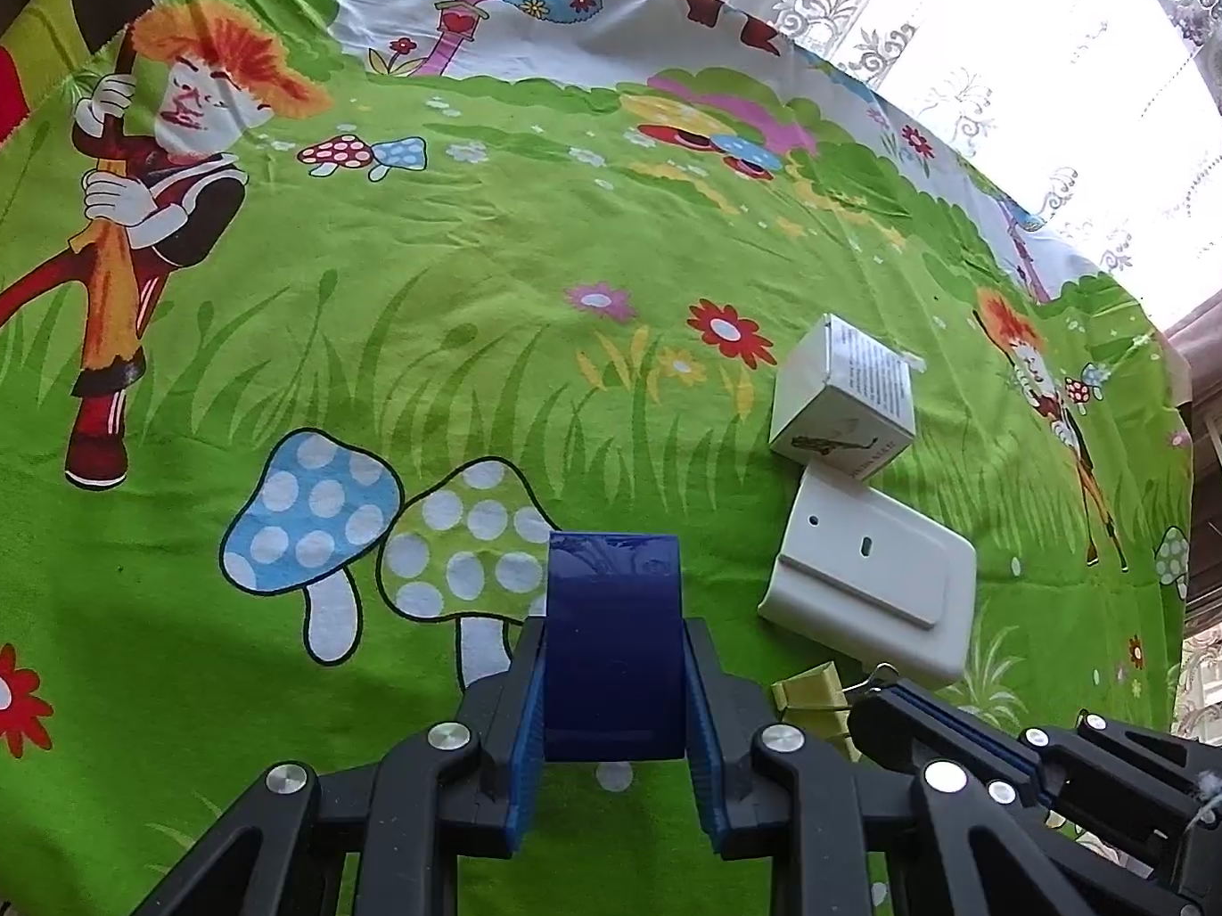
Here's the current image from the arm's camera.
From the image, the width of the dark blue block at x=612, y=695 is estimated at 2.8 cm.
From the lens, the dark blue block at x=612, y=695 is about 10.3 cm away.
